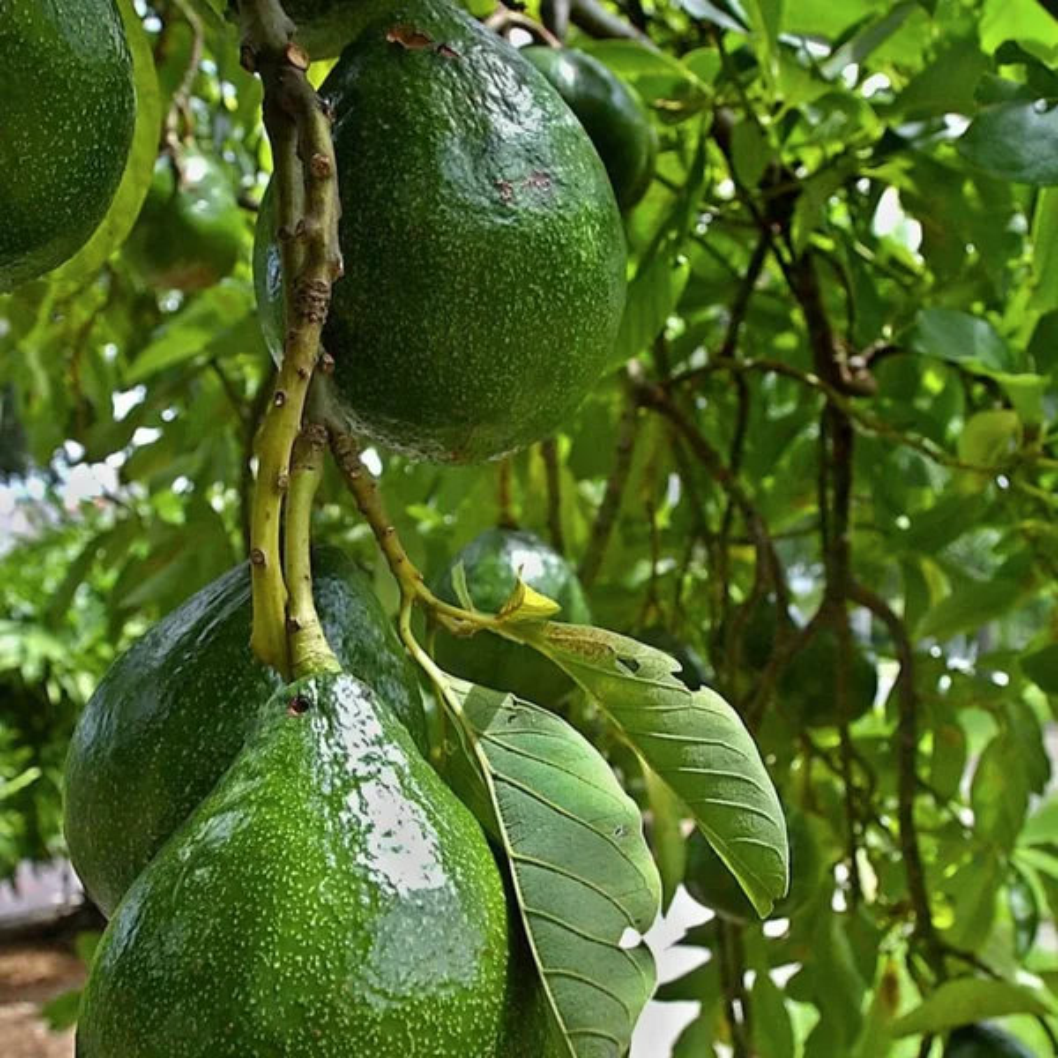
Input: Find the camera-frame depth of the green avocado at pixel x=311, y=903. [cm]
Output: The camera is 43.7 centimeters from the green avocado at pixel x=311, y=903.
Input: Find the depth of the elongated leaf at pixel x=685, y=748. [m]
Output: It's 0.536 meters away.
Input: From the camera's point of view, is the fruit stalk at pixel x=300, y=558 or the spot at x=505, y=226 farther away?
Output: The spot at x=505, y=226 is the farther one.
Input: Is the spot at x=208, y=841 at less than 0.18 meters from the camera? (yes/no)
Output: no
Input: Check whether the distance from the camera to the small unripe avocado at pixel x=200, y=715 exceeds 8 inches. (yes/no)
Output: yes
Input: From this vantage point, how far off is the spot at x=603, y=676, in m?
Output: It's about 0.538 meters away.
